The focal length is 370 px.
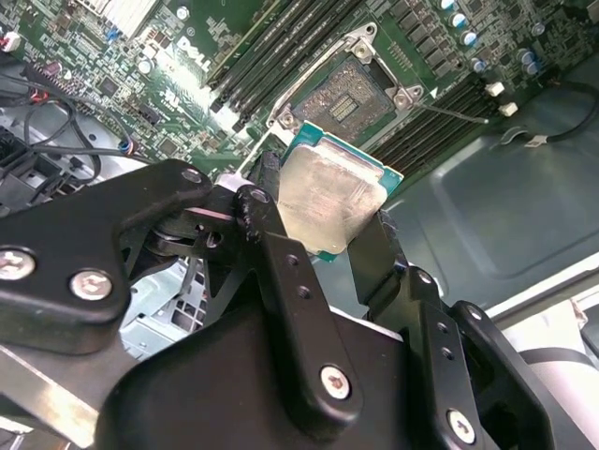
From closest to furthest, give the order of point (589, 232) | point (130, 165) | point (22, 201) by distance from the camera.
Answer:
point (589, 232), point (22, 201), point (130, 165)

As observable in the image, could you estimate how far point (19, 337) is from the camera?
5.4 cm

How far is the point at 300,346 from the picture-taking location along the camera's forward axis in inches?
2.56

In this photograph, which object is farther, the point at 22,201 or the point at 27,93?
the point at 27,93

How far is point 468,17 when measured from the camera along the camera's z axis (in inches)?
9.48

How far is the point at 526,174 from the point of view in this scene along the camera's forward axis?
0.783 feet

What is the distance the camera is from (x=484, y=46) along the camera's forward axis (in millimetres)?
251

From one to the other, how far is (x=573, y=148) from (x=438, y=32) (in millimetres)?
112

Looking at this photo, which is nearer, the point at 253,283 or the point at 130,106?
the point at 253,283

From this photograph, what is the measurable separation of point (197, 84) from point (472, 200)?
0.696ft

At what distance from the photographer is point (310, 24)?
244 millimetres

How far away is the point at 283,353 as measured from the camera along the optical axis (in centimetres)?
6.7

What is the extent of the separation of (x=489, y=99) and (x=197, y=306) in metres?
0.29

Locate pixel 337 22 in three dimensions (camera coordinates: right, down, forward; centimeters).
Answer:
(2.6, -13.2, 24.3)

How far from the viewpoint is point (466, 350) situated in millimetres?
106

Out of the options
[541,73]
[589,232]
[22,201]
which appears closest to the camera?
[589,232]

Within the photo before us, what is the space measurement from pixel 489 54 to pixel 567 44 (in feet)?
0.17

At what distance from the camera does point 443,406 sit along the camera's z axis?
0.07m

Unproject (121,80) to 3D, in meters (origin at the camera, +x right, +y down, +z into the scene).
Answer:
(-0.128, -0.103, 0.266)

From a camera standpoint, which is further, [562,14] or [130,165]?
[130,165]

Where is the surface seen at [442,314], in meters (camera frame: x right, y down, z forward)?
(0.039, 0.025, 0.100)

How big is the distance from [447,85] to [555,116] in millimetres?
73

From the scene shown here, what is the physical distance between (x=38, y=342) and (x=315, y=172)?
10.2 centimetres
